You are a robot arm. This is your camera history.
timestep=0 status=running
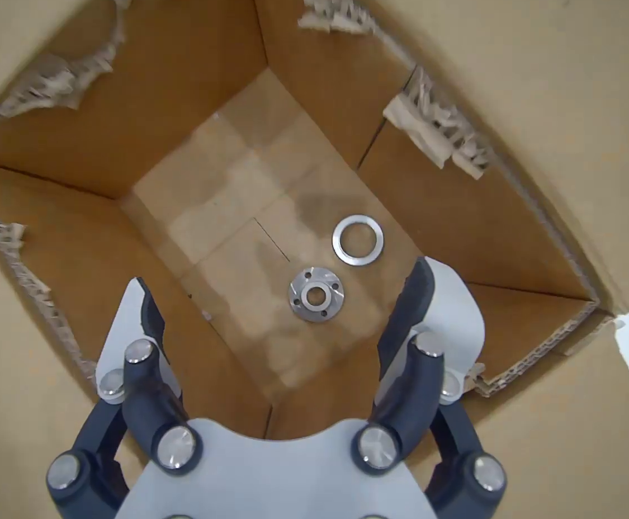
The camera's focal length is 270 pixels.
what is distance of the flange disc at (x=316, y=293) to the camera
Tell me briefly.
Roughly 284 mm from the viewpoint.
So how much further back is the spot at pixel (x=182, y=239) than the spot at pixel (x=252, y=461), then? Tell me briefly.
My estimate is 228 mm.
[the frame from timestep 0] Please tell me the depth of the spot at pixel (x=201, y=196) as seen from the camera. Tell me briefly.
It's roughly 284 mm from the lens.
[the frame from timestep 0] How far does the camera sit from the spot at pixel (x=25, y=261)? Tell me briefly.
Somewhere near 140 mm.
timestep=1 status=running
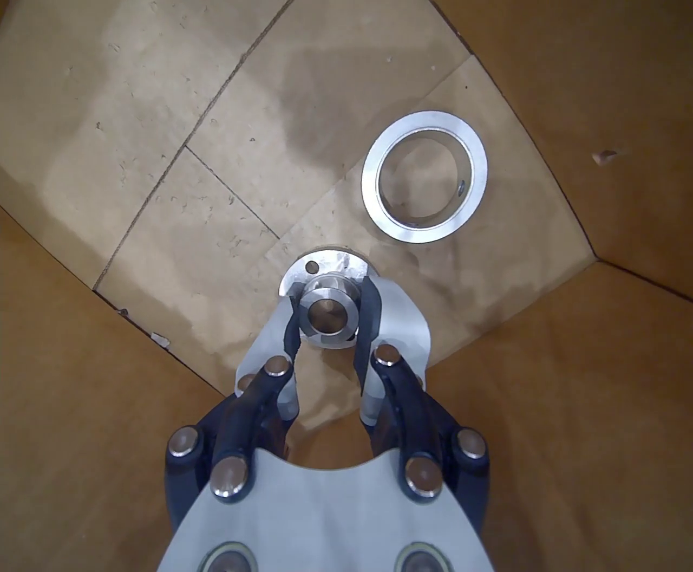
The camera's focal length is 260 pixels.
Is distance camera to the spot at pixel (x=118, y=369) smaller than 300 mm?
yes
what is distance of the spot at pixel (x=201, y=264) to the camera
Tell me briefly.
It's roughly 155 mm from the lens.
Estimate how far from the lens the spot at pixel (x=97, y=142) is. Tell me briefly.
The depth is 131 mm.
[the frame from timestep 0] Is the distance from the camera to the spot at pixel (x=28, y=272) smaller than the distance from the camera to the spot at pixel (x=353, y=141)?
yes
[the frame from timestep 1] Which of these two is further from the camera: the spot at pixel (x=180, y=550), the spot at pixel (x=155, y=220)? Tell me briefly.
Farther: the spot at pixel (x=155, y=220)
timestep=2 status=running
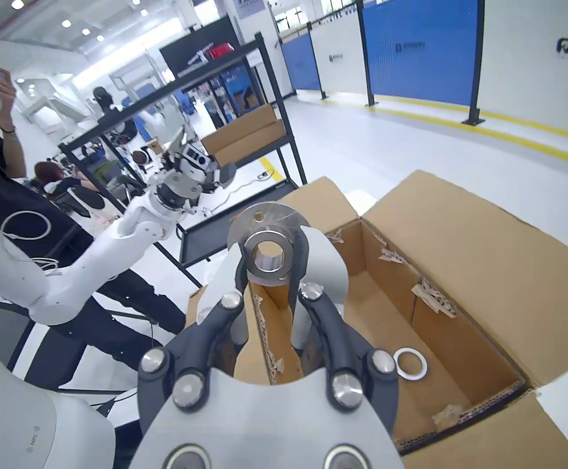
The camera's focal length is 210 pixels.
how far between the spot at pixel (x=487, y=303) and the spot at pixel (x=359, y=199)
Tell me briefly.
Looks like 489 mm.
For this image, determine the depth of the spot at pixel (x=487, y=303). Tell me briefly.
It's about 214 mm away.
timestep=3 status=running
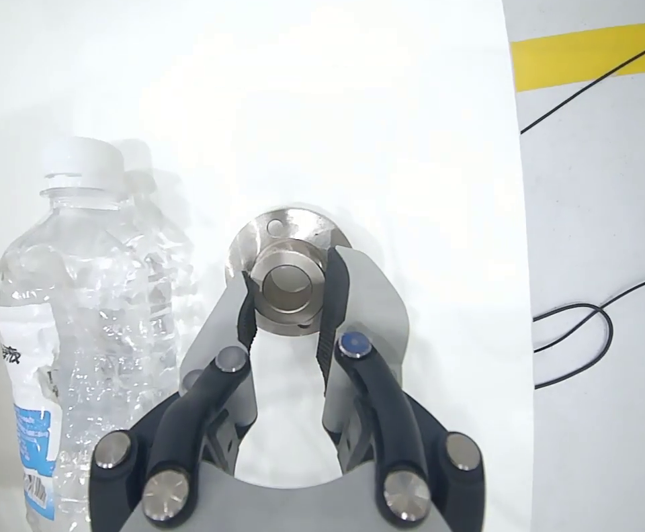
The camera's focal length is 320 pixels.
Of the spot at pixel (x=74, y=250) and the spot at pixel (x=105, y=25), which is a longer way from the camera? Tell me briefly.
My answer is the spot at pixel (x=105, y=25).
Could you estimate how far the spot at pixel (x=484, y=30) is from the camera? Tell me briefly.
Depth: 129 mm.
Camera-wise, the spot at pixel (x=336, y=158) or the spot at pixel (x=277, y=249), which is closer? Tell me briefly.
The spot at pixel (x=277, y=249) is in front.
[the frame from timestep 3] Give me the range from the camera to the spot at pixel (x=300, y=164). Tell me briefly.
144 mm from the camera.
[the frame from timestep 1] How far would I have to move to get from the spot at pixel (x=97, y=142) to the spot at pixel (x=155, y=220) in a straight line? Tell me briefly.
Looks like 49 mm.
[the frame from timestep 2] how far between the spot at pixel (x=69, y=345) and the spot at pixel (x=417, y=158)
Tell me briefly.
Estimated: 2415 mm.
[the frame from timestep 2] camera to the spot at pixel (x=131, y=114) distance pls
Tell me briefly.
Maybe 674 mm.
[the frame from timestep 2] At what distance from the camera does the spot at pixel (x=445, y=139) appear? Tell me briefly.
1718 mm from the camera.
